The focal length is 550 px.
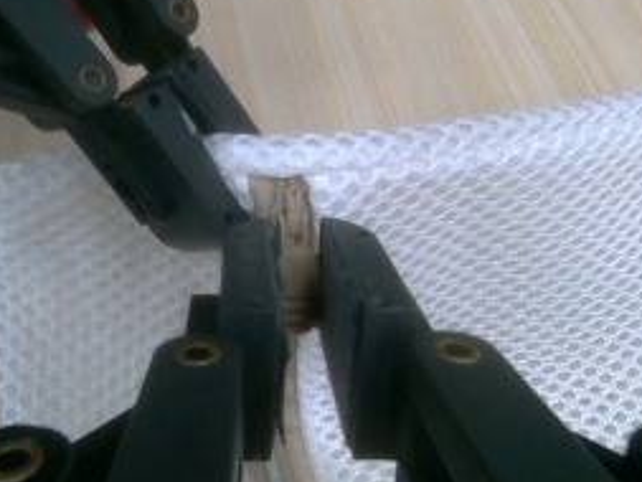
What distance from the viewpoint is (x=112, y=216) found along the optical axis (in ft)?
0.500

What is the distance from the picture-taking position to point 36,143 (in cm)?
16.4

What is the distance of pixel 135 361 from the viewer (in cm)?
13.9

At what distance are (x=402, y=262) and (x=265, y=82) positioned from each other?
0.246ft

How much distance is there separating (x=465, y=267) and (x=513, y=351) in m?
0.025

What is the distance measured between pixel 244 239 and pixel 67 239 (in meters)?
0.084

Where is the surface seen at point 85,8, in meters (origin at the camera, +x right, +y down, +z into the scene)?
(-0.053, -0.053, 0.117)

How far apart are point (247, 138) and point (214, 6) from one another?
0.305ft

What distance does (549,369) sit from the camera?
0.504 ft

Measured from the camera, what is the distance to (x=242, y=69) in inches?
7.17

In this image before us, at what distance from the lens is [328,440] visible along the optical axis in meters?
0.125

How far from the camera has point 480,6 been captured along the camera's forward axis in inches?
7.84

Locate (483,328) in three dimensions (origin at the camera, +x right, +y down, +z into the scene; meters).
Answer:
(0.043, 0.023, 0.157)

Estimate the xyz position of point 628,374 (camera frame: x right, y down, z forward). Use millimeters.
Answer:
(78, 34, 156)

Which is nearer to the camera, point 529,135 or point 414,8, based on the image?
point 529,135

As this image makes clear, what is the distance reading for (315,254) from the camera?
0.094 m

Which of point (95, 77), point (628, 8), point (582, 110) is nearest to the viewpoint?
point (95, 77)

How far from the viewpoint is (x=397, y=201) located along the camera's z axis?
159 mm

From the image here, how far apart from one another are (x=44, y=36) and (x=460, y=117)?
5.07 inches

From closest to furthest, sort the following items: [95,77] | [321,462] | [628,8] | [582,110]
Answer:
[95,77] → [321,462] → [582,110] → [628,8]

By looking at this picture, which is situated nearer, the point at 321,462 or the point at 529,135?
the point at 321,462

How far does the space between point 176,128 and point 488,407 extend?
0.081 m

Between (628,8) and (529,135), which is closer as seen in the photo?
(529,135)
